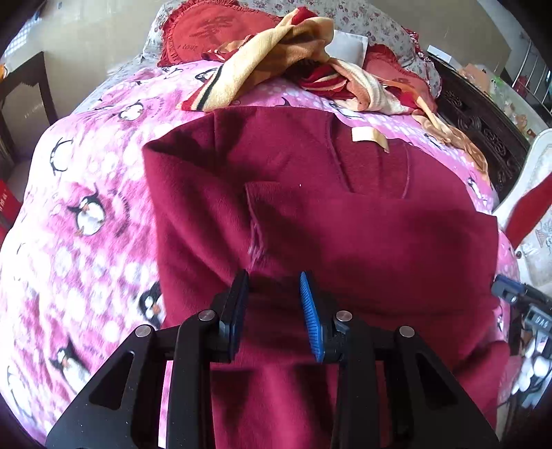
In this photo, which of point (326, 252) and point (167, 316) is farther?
point (326, 252)

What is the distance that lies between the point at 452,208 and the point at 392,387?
24.4 cm

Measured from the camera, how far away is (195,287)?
0.118 metres

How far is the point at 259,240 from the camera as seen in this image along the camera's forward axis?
5.02 inches

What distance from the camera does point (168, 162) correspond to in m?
0.123

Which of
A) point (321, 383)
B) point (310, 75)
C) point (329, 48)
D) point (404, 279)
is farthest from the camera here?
point (329, 48)

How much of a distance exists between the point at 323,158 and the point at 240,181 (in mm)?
74

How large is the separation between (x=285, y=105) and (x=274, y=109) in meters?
0.058

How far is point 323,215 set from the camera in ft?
0.538

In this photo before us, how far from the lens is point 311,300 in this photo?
9.0 centimetres

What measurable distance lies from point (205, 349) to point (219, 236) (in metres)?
0.075

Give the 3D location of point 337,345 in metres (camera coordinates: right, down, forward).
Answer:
(0.024, 0.045, 0.068)

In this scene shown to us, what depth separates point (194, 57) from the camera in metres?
0.413

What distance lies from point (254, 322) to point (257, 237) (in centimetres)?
5.1

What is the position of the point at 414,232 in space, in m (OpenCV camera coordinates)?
(0.134, 0.006, 0.169)

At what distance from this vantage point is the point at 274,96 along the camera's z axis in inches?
8.61

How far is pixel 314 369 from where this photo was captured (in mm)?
111

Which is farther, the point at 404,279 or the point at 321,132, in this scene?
the point at 321,132

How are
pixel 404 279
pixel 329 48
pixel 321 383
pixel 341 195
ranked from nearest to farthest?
1. pixel 321 383
2. pixel 404 279
3. pixel 341 195
4. pixel 329 48

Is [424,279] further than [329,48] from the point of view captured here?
No

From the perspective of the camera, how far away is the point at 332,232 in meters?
0.160

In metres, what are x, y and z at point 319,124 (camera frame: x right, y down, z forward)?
(0.044, -0.097, 0.183)

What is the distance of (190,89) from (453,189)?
35.1 cm
